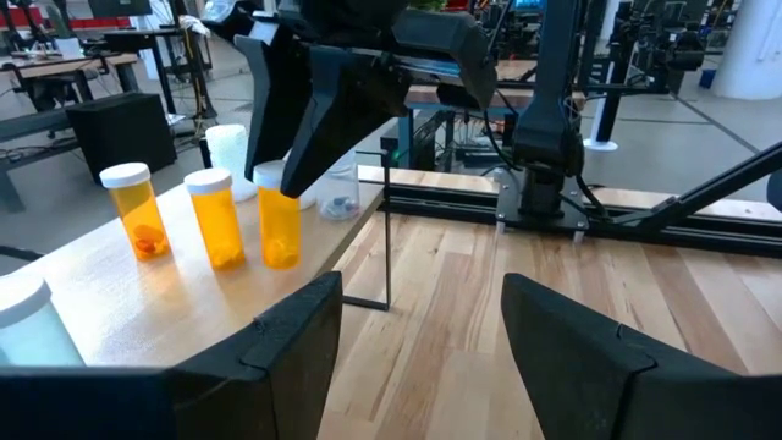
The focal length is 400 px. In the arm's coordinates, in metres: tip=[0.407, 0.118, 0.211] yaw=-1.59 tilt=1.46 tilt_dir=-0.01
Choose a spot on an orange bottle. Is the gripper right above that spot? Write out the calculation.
Orange bottle: at (279, 226)
Spot straight below the gripper: below the picture
Error right in the picture ≈ -0.080 m
Error up in the picture ≈ 0.119 m
Picture right, in the arm's axes = (cos(yaw), sin(yaw)) = (cos(-1.59), sin(-1.59)) = (-0.019, -1.000)
Picture up, in the arm's axes = (-sin(yaw), cos(yaw)) = (1.000, -0.019)
Move = error right × picture right + error up × picture up = -0.080 × (-0.019, -1.000) + 0.119 × (1.000, -0.019) = (0.121, 0.078) m
Goal = tip + move = (0.407, 0.118) + (0.121, 0.078) = (0.528, 0.196) m
Distance to move = √(0.121² + 0.078²) = 0.144 m
Lined up (within 0.02 m)? 0.144 ≥ 0.02, so no
